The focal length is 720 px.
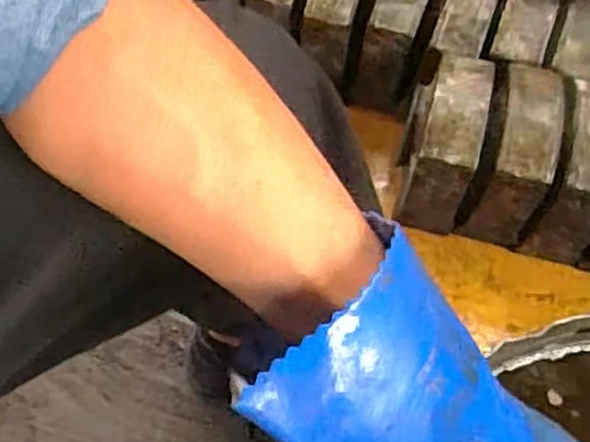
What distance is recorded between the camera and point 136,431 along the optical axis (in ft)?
2.601

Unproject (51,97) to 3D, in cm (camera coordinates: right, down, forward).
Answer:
(-9.8, -5.0, 28.0)

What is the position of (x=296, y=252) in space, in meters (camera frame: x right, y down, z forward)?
(0.000, 0.012, 0.286)

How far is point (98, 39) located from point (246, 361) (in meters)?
0.605

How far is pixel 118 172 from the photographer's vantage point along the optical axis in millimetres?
286

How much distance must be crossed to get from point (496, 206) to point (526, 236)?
2.86 inches

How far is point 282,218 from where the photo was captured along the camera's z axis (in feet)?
0.949

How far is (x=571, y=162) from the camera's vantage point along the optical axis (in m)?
0.804

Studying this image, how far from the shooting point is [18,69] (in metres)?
0.259

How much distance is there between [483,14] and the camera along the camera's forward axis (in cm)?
90.2

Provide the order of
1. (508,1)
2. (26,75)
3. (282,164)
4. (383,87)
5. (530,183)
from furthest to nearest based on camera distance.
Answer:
(383,87)
(508,1)
(530,183)
(282,164)
(26,75)

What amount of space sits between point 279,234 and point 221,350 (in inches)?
22.64

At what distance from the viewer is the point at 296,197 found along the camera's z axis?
0.294 m

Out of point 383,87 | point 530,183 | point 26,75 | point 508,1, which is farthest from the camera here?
point 383,87

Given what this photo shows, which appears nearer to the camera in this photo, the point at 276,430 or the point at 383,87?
the point at 276,430

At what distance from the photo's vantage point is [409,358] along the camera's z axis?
0.272 m

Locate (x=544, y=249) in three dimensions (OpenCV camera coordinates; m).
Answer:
(0.309, 0.034, 0.932)

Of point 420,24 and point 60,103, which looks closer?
point 60,103

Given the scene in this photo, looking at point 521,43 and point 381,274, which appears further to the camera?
point 521,43

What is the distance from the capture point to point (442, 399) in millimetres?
280

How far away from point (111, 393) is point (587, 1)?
0.738 m

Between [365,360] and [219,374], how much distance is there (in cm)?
58.9

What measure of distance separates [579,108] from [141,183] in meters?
0.684
